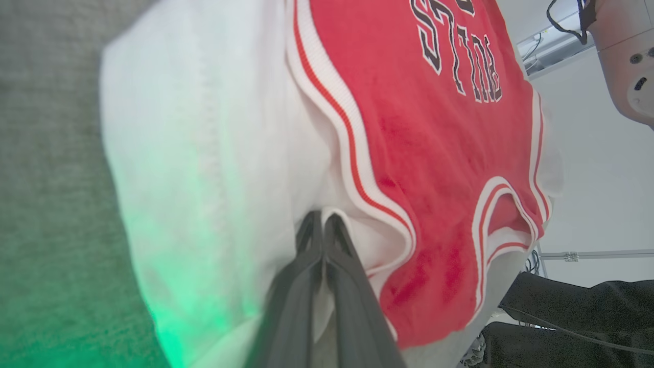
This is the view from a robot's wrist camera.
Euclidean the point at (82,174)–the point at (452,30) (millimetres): 211
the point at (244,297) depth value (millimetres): 67
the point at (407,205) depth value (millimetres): 111
